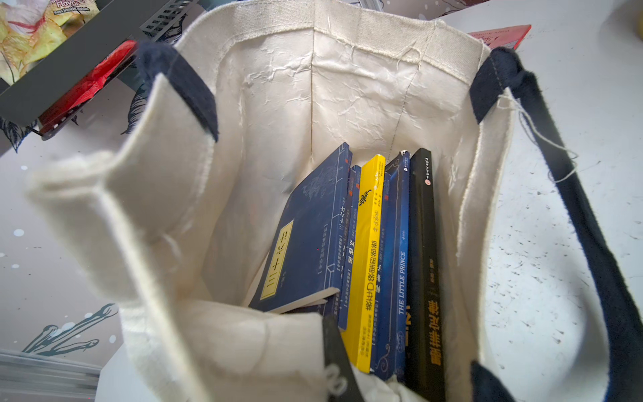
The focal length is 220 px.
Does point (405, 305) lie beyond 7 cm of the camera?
Yes
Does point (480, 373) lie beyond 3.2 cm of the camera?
Yes
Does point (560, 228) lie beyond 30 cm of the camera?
No
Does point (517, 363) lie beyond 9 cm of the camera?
Yes
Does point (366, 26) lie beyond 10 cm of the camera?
Yes
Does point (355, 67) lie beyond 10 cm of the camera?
Yes
